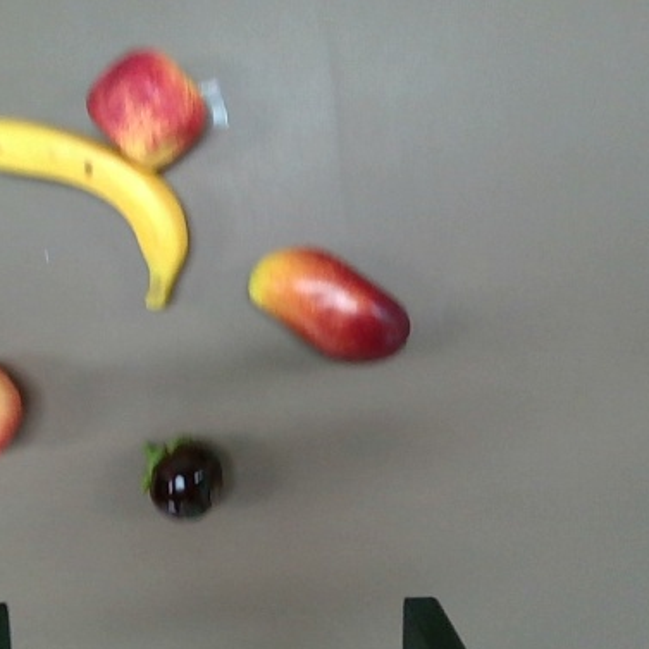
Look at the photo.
Q: In a coordinate system for this image where y increases upward, would the curved yellow banana get a higher y value than the elongated red fruit at 333,303?
(a) no
(b) yes
A: b
Q: With pixel x increasing to the right, is the apple's x-coordinate minus the image centre's x negative or positive?
(a) positive
(b) negative
A: b
Q: Sorting the image centre and the small dark round fruit at 188,477 by x ascending, which comes first, the centre or the object?
(a) the centre
(b) the object
A: b
Q: Should I advise someone starting from the elongated red fruit at 333,303 to search to the left in the image for the small dark round fruit at 188,477?
(a) yes
(b) no
A: a
Q: If the elongated red fruit at 333,303 is tapped gently on its right side as the camera sees it, so it shifts a bit, are the apple and the elongated red fruit at 333,303 closer together or further apart afterwards?
(a) closer together
(b) further apart
A: a
Q: Plotting raw top-origin pixel (x, y) centers on a standard y-up chart, which point sits nearer the chart's bottom, the elongated red fruit at 333,303 or the apple?
(a) the apple
(b) the elongated red fruit
A: a
